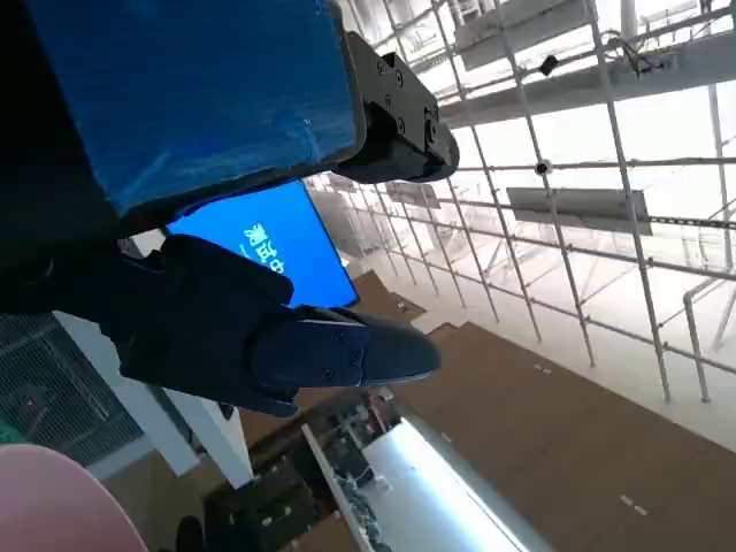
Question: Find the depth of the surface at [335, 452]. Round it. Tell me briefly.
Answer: In this image, the depth of the surface at [335, 452] is roughly 3.30 meters.

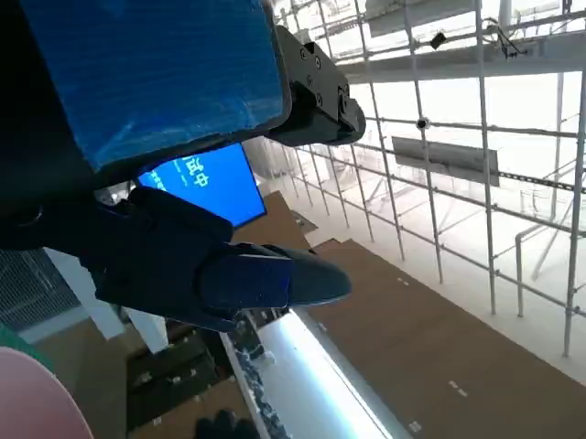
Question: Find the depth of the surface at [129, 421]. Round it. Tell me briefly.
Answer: In this image, the depth of the surface at [129, 421] is roughly 2.40 meters.

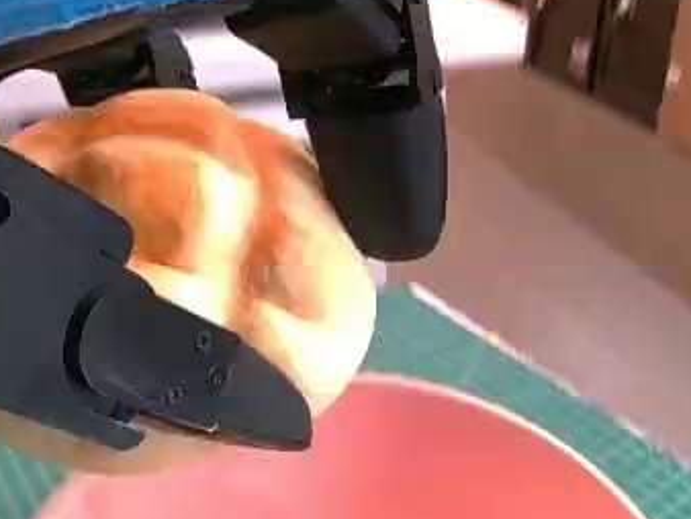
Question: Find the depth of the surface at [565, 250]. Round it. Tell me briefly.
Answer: In this image, the depth of the surface at [565, 250] is roughly 1.98 meters.

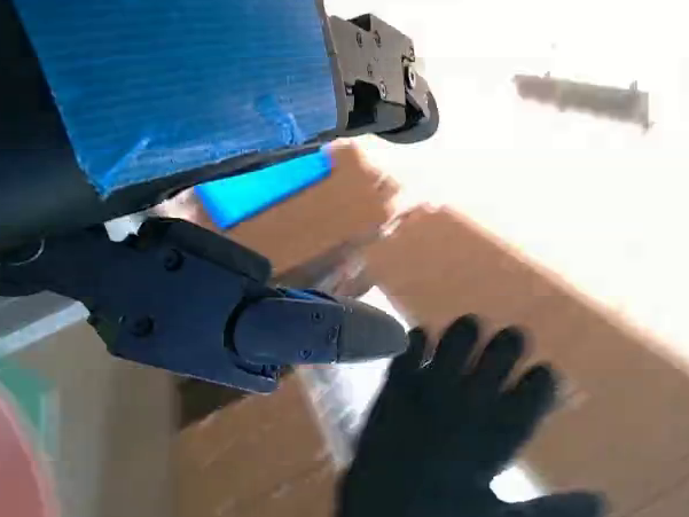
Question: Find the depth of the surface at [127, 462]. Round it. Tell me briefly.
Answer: In this image, the depth of the surface at [127, 462] is roughly 1.91 meters.

